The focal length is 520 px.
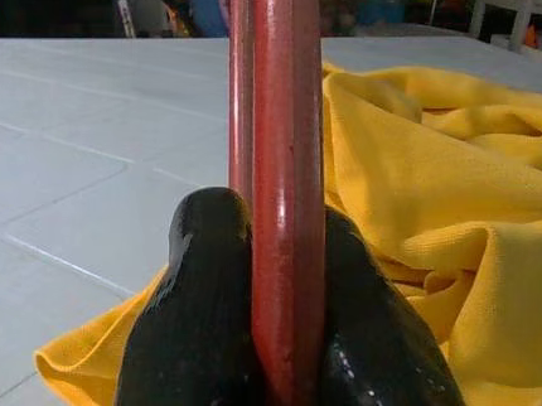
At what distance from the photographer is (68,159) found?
1.224ft

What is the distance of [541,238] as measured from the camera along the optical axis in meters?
0.176

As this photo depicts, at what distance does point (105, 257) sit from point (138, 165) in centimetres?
11.8

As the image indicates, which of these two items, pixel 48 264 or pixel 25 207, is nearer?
pixel 48 264

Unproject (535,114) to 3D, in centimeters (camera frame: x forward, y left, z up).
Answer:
(23.0, -11.3, 3.8)

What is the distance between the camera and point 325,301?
0.064 m

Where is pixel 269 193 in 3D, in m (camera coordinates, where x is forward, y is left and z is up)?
(0.062, 0.000, 0.001)

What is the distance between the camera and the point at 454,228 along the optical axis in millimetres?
178

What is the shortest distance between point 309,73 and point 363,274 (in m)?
0.027

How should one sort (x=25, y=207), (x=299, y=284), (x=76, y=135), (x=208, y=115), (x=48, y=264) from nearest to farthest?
(x=299, y=284) → (x=48, y=264) → (x=25, y=207) → (x=76, y=135) → (x=208, y=115)

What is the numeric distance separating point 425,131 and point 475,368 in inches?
3.19

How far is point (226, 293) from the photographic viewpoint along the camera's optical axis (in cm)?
6.3

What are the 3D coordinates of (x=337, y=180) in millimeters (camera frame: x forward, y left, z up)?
(202, -25, 8)

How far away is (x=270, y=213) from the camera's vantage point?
0.061m

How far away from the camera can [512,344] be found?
0.174 meters

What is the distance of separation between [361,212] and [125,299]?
0.394 feet

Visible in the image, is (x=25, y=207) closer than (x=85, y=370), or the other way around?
(x=85, y=370)

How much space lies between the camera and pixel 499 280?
0.170m

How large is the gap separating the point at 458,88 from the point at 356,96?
0.292 ft

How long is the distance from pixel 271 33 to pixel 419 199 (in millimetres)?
129

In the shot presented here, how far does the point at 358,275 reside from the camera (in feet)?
0.223

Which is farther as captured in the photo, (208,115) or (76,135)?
(208,115)

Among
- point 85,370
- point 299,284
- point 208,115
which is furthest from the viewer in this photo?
point 208,115
